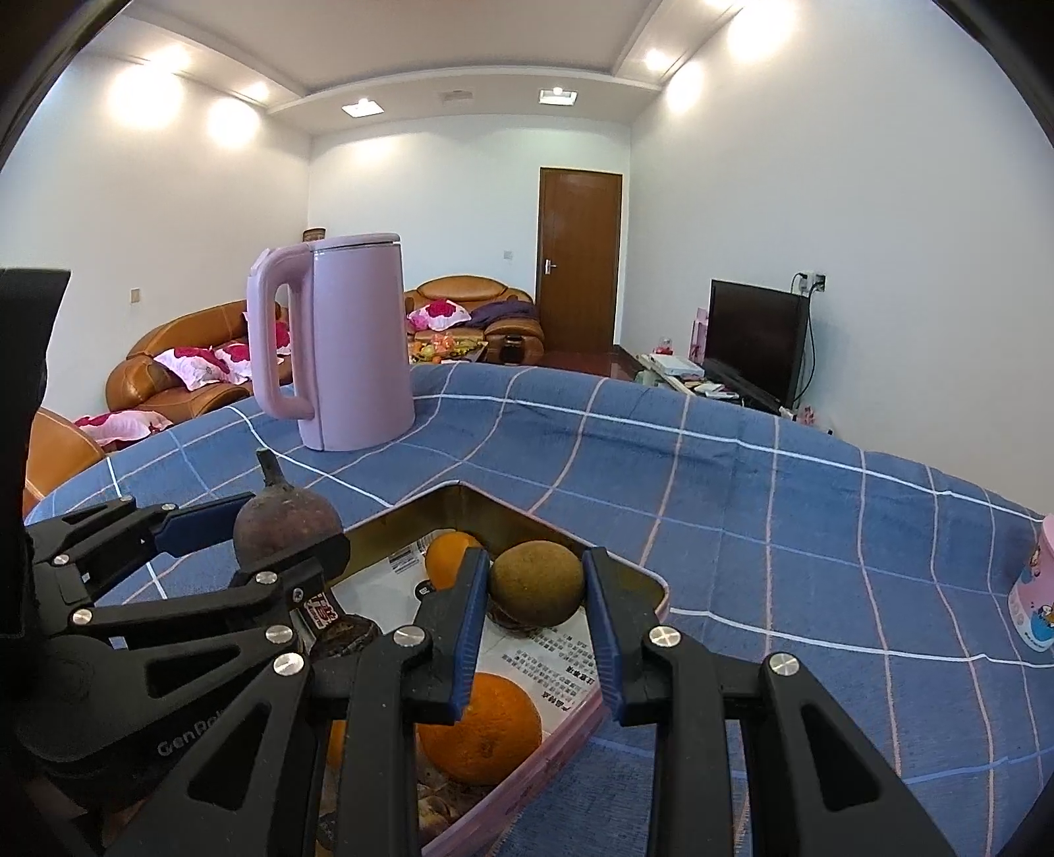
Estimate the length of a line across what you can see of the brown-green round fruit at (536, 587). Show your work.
Physical size ≈ 2.4 cm
Endpoints: (536, 540), (536, 626)
Apparent size = 626 − 540 = 86 px
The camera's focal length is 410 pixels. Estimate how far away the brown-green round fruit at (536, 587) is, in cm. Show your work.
Distance from the camera = focal length × physical size / apparent size = 410 × 2.4 / 86 = 11.4 cm
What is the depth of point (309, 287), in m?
0.308
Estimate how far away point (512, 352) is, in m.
3.208
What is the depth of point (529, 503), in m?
0.310
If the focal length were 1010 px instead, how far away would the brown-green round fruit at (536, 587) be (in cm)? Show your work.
Distance from the camera = focal length × physical size / apparent size = 1010 × 2.4 / 86 = 28.2 cm
